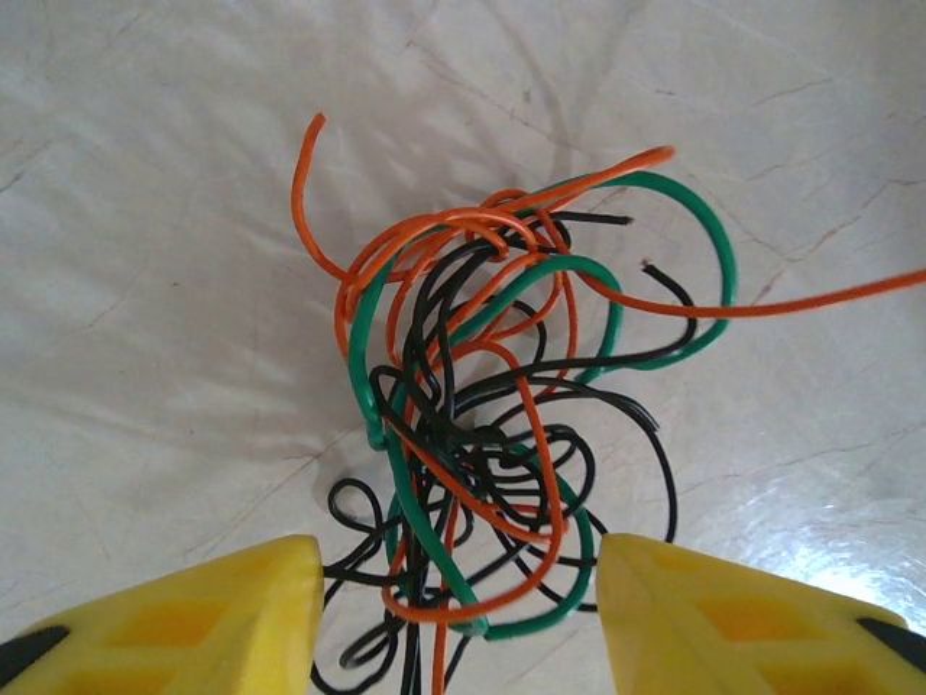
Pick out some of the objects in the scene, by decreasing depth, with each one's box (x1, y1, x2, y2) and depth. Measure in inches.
- green wire: [347, 172, 736, 640]; 4.7 in
- orange wire: [291, 114, 926, 694]; 4.5 in

